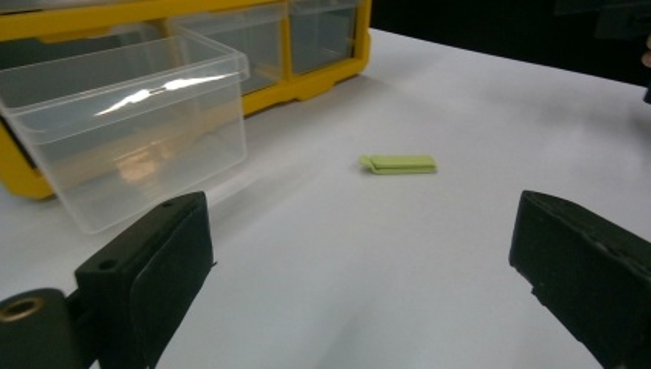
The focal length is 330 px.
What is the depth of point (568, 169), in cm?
29.5
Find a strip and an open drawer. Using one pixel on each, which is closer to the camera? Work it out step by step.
Strip: pixel (399, 163), depth ~ 28.0 cm
Open drawer: pixel (122, 131), depth ~ 17.9 cm
Depths: 17.9 < 28.0
Closer: open drawer
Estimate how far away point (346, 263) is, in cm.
21.0
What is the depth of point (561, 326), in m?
0.181
